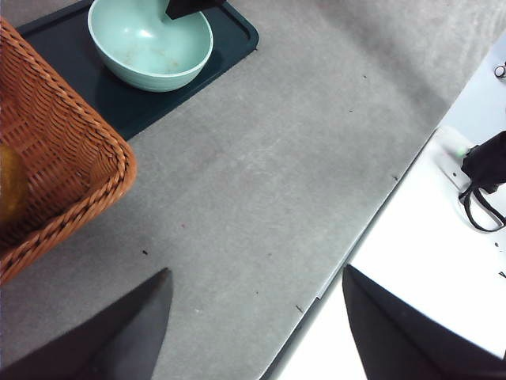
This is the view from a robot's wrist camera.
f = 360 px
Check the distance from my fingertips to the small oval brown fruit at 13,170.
252 millimeters
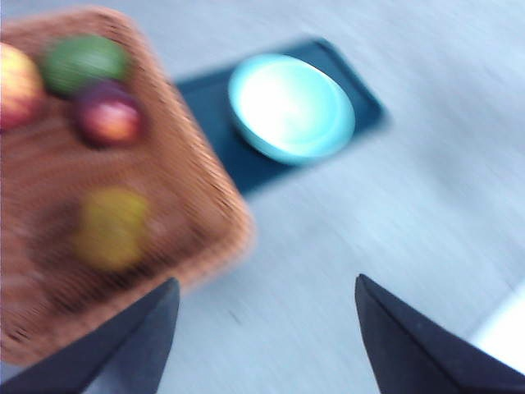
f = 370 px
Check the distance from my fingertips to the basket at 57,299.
252 millimeters
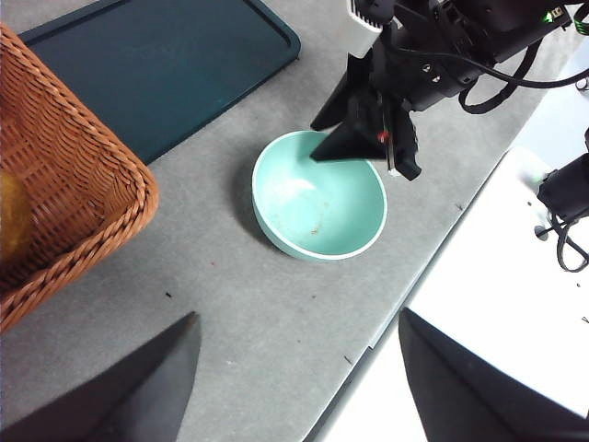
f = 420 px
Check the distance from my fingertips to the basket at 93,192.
268 millimeters
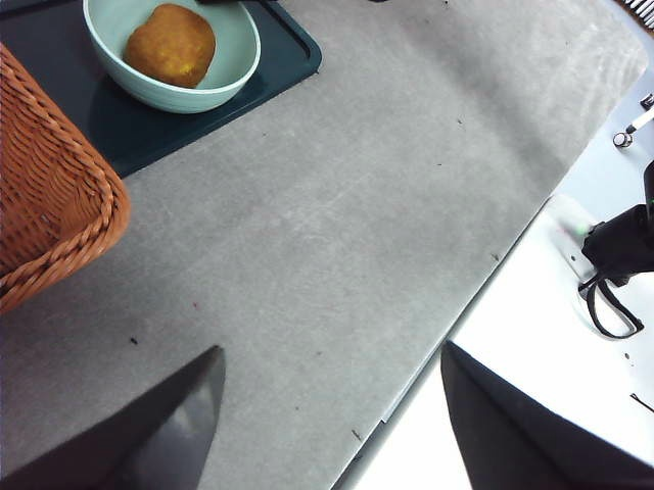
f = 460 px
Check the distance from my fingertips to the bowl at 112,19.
342 millimeters
